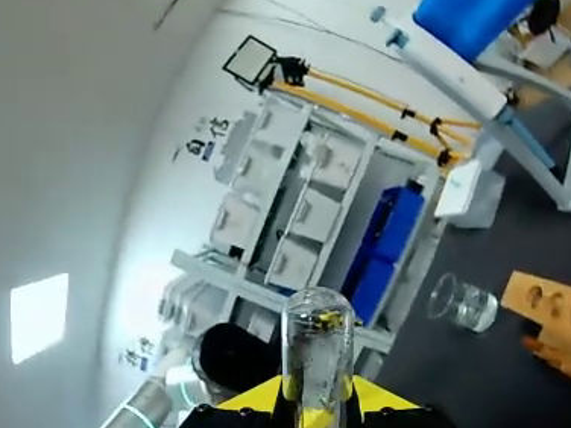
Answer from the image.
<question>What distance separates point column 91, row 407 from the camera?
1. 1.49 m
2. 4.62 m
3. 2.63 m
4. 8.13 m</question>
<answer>3</answer>
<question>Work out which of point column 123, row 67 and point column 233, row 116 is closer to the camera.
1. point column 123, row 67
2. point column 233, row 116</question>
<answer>1</answer>
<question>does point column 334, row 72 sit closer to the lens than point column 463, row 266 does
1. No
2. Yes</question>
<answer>1</answer>
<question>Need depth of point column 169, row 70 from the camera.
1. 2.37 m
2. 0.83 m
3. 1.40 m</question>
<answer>1</answer>
